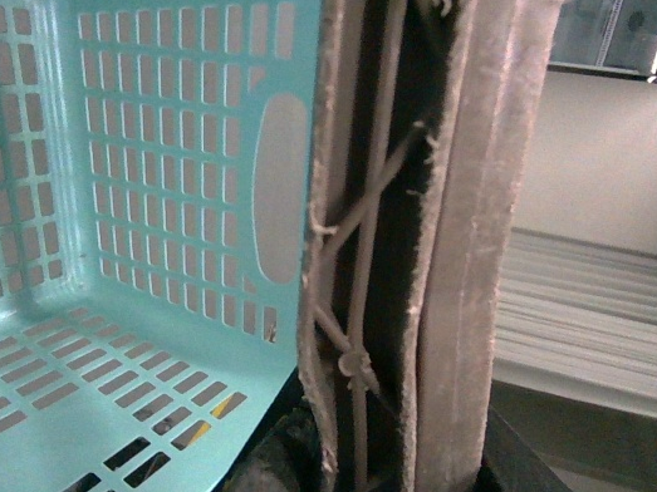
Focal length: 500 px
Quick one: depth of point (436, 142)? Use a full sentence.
Seen from the camera, point (436, 142) lies at a depth of 71 millimetres.
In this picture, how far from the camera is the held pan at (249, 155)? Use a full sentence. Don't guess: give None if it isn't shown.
None
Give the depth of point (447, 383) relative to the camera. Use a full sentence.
From where the picture was taken, point (447, 383) is about 72 millimetres away.
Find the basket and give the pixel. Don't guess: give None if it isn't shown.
(116, 210)
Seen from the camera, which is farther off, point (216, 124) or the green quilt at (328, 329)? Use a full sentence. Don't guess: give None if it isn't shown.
None
